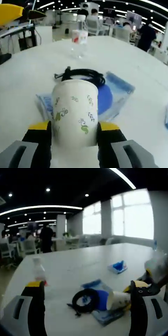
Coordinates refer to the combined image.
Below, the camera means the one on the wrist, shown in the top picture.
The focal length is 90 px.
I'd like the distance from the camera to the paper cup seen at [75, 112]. It's about 8.8 centimeters away.
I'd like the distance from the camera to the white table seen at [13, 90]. It's about 18.1 centimeters away.
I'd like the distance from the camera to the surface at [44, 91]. It's about 19.5 centimeters away.
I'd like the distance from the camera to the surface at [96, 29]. It's about 237.8 centimeters away.
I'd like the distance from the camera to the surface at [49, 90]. It's about 20.0 centimeters away.
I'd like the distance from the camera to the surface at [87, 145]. It's about 7.4 centimeters away.
